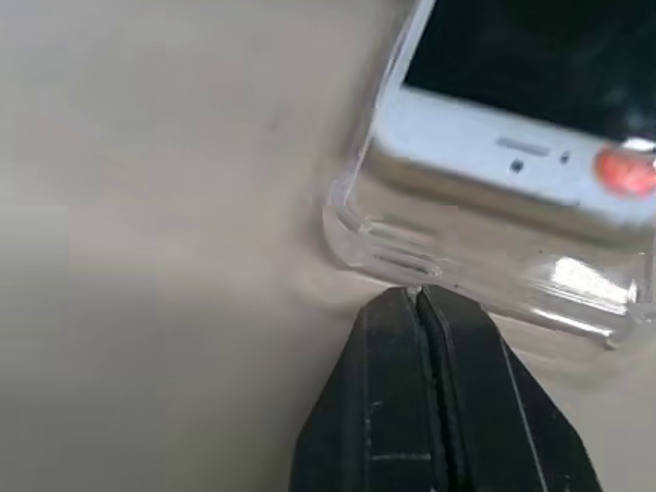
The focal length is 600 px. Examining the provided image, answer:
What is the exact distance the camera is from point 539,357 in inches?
3.87

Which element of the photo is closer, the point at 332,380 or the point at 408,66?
the point at 332,380

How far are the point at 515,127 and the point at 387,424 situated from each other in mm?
71

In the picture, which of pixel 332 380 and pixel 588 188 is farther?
pixel 588 188

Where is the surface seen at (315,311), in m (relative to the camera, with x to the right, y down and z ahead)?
(-0.002, 0.011, 0.104)

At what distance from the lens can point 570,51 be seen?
0.121 metres

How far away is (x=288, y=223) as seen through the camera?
4.43 inches

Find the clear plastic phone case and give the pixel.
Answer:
(591,293)

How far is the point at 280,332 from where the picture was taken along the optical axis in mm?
102

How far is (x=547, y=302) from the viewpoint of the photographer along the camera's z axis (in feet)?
0.332

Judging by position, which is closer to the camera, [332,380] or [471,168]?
[332,380]

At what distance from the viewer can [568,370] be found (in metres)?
0.097

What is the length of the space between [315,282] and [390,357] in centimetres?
3.8

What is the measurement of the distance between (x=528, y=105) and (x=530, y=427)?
7.3 cm

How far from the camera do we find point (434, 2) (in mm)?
128

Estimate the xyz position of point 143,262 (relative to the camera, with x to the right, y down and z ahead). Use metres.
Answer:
(-0.033, 0.003, 0.109)

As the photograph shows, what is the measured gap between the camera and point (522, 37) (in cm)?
12.3

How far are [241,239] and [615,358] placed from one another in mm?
69
